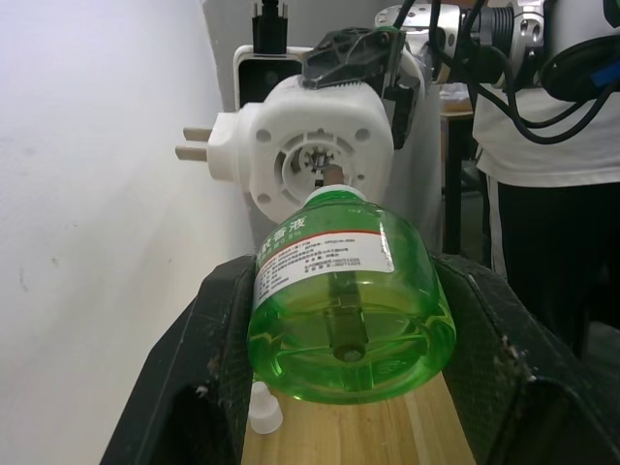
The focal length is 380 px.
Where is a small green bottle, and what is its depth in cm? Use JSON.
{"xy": [352, 325], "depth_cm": 7.0}
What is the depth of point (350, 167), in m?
0.144
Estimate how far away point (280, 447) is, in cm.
33.7
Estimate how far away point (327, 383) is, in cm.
7.9
